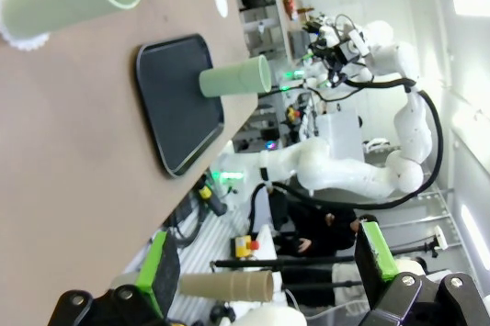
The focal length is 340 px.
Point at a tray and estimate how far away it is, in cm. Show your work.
Location: (179, 100)
Endpoints: (166, 41), (195, 160)
Apparent span = √((195 − 166)² + (160 − 41)²) = 122 px
Physical span ≈ 26.1 cm
Depth = focal length × physical span ÷ apparent span = 340 × 26.1 ÷ 122 = 72.7 cm
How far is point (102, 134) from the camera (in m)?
0.466
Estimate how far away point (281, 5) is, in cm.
229.6
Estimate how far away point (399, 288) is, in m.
0.084
